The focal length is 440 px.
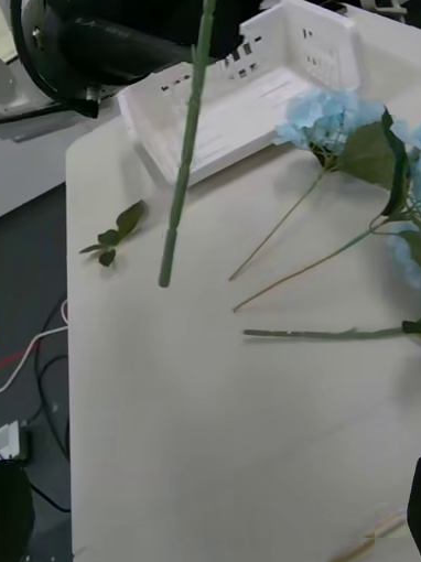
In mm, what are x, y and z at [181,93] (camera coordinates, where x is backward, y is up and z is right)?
(-826, 368, -57)

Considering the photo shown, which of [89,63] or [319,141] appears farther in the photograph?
[319,141]

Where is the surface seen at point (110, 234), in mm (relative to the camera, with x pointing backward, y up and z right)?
(-694, 76, -160)

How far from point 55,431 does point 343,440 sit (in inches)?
52.24

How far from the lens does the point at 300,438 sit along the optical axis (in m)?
0.384

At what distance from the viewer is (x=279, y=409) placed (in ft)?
1.339

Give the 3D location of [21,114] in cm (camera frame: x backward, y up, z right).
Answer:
(-37.6, 14.9, -16.9)

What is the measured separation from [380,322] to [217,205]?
0.310 metres

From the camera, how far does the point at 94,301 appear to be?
0.613 metres

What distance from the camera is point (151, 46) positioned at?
9.31 inches

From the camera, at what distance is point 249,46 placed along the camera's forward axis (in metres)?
0.794

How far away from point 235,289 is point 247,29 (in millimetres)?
539

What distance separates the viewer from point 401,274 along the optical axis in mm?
447

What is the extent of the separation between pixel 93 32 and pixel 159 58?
41mm

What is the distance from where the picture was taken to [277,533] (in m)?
0.346

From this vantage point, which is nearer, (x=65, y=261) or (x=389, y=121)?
(x=389, y=121)

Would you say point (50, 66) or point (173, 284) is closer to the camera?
point (50, 66)

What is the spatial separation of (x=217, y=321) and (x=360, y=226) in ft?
0.665

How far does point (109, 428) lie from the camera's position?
0.470 meters

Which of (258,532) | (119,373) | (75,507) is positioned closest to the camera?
(258,532)

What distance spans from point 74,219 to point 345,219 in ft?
1.611

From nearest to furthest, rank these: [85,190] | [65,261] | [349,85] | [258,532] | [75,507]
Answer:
[258,532] < [75,507] < [349,85] < [85,190] < [65,261]

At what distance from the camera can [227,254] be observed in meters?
0.567
